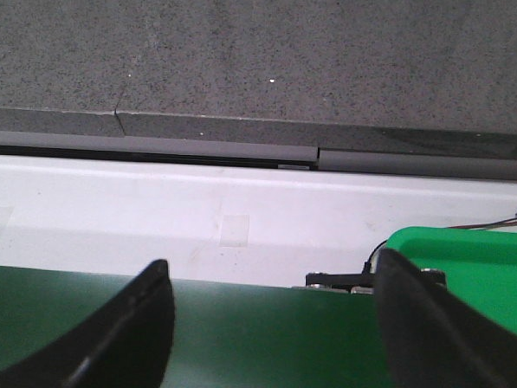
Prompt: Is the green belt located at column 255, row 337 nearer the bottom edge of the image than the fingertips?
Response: Yes.

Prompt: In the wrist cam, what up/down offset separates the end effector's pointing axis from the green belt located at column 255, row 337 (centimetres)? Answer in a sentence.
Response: In end-effector coordinates, the vertical delta from the gripper's pointing axis to the green belt located at column 255, row 337 is 17.6 centimeters down.

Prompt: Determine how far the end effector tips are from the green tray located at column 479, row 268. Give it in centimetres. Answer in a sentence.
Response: Distance from the claw tips to the green tray located at column 479, row 268 is estimated at 39.6 centimeters.

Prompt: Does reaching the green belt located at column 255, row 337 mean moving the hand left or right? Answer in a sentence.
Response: To grasp the green belt located at column 255, row 337, the jaws have to slide left.

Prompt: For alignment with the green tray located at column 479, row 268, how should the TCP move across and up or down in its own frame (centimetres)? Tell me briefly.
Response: Move the gripper 21.2 centimeters right and 17.8 centimeters down.

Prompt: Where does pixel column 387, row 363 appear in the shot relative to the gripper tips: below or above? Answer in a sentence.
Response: Pixel column 387, row 363 appears below the gripper tips in the shot.

